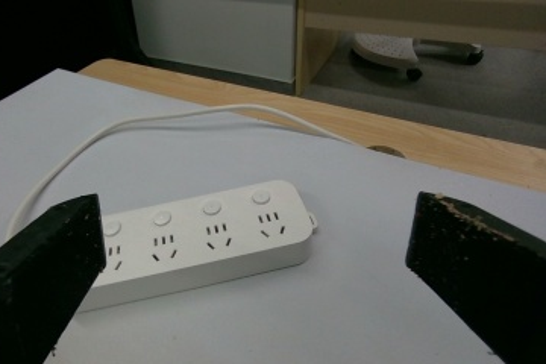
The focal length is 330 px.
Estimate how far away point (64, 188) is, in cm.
35.8
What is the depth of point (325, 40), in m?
1.663
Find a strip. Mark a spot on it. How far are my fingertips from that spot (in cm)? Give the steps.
Where the fingertips would meet: pixel (251, 201), depth ~ 11.2 cm
Strip: pixel (200, 240), depth ~ 25.2 cm
Ahead = object depth - fingertip depth = 25.2 - 11.2 = 14.0 cm
Right of the fingertips ~ -2.8 cm
Down from the fingertips ~ 3.8 cm
Distance = sqrt(ahead**2 + right**2 + down**2) = sqrt(14.0**2 + (-2.8)**2 + 3.8**2) = 14.8 cm
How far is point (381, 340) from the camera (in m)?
0.215
